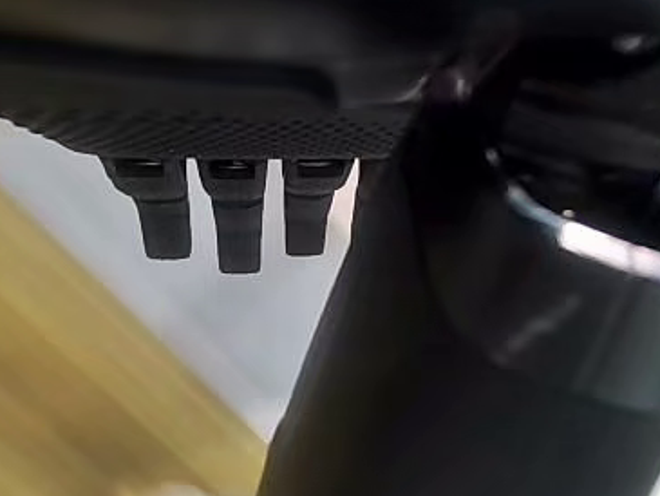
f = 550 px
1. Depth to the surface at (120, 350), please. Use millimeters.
Around 400 mm.
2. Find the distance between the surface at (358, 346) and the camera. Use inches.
Around 2.7 in.
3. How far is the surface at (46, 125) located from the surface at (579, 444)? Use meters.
Around 0.077 m.
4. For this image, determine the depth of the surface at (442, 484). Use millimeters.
Around 67 mm.
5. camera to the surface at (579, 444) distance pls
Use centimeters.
Around 6.3 cm.
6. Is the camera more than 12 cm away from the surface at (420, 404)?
No.
